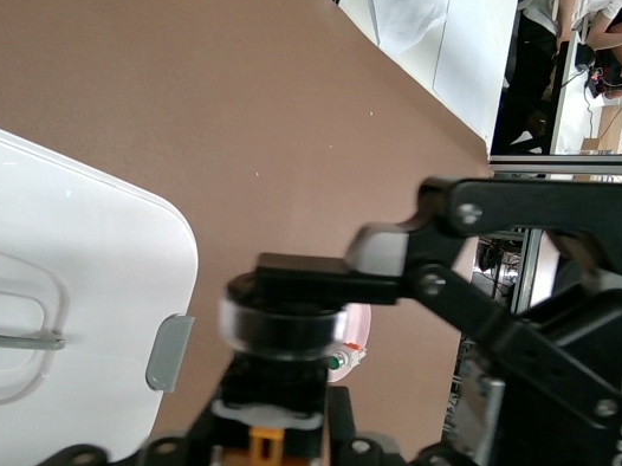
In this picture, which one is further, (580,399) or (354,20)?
(354,20)

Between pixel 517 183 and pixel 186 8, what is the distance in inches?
19.19

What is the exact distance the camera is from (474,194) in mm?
145

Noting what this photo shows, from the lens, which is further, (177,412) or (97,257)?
(177,412)

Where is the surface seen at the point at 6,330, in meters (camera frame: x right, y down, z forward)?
(-0.194, 0.062, 0.285)

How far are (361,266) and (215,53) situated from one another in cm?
49.7

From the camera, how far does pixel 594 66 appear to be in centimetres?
208.4

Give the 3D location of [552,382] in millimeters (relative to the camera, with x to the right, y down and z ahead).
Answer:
(83, 52, 155)

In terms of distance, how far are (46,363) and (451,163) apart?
97.8cm

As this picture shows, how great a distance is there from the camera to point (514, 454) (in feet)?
0.528

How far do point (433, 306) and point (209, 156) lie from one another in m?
0.473

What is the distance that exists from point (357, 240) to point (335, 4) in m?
0.671

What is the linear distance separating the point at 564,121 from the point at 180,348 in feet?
6.630

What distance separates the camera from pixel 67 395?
320mm

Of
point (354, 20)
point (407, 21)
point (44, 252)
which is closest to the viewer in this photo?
point (44, 252)

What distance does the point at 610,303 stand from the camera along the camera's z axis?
0.521ft

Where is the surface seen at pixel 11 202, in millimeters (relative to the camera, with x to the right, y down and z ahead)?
(-185, -19, 281)

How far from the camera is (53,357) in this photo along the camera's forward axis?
1.014 feet

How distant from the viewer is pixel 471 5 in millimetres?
1082

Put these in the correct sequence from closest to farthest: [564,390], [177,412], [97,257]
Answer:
[564,390] < [97,257] < [177,412]

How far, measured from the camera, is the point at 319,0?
69.3 cm

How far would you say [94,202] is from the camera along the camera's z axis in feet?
1.051
